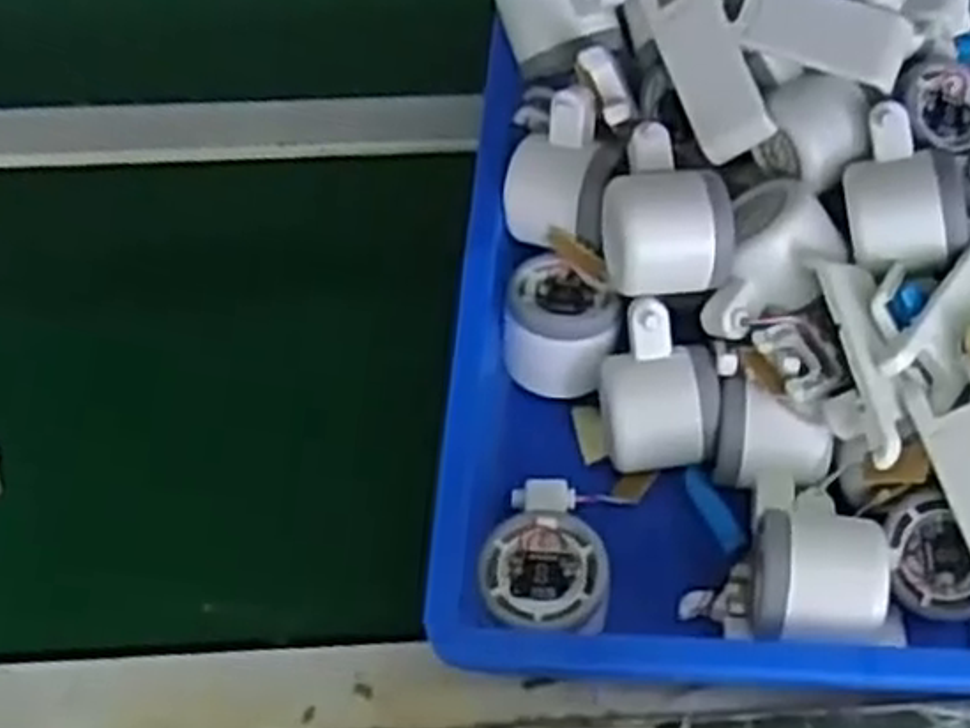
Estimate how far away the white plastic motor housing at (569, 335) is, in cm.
63.0
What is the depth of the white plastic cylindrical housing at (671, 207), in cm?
61.3
